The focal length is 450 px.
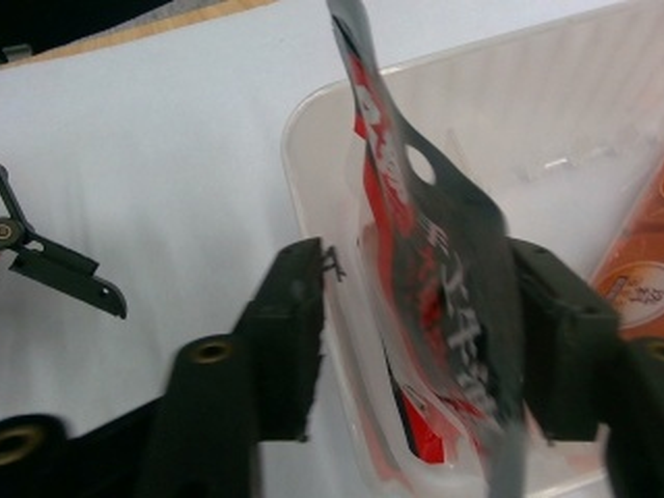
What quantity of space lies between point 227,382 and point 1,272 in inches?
9.90

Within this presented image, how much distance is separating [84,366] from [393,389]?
15.0cm

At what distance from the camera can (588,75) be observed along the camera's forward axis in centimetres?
18.0

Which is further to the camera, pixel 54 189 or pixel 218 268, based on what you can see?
pixel 54 189

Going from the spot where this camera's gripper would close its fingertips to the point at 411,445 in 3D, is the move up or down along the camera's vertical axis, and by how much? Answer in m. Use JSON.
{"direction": "down", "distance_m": 0.077}

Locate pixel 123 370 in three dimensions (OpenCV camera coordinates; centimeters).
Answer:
(-9.9, 5.8, 22.5)

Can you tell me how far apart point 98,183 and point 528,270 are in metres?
0.257

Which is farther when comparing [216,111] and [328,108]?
[216,111]

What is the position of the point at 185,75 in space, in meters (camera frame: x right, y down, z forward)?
(-0.091, -0.109, 0.293)

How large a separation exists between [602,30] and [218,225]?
7.74 inches

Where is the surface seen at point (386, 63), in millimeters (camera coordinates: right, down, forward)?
(35, -115, 277)

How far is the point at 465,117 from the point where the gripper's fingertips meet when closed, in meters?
0.102

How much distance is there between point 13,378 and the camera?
9.16 inches

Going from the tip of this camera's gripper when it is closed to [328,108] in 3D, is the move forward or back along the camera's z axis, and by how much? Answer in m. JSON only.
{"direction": "forward", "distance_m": 0.050}

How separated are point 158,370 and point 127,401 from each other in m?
0.019

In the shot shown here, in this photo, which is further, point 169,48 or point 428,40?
point 169,48

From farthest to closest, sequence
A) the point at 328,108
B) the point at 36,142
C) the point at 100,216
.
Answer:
the point at 36,142 → the point at 100,216 → the point at 328,108

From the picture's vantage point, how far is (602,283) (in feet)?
0.592

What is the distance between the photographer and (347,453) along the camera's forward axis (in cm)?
19.6

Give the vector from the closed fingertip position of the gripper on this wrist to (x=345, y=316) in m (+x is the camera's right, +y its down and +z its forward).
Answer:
(-0.012, 0.026, 0.107)

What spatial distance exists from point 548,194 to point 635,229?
4.7cm

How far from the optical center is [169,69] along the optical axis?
0.297m

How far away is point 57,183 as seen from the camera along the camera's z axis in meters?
0.275

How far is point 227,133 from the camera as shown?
0.271 meters

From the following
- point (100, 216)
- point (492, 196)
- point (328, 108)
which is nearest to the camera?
point (328, 108)

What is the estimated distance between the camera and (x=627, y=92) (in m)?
0.196

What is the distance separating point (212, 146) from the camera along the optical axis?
269mm
